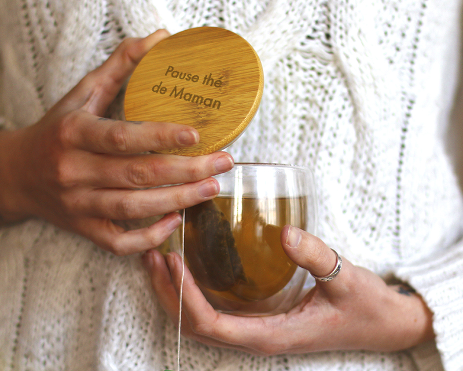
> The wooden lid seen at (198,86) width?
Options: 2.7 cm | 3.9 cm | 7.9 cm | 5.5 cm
7.9 cm
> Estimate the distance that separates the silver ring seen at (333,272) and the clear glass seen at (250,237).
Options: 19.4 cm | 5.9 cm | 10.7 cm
5.9 cm
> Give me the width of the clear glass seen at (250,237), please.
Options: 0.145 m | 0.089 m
0.089 m
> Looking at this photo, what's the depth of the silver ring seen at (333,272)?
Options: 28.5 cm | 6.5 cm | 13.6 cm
28.5 cm
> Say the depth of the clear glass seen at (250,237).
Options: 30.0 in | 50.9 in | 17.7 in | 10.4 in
10.4 in
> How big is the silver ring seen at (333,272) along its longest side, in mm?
18 mm.
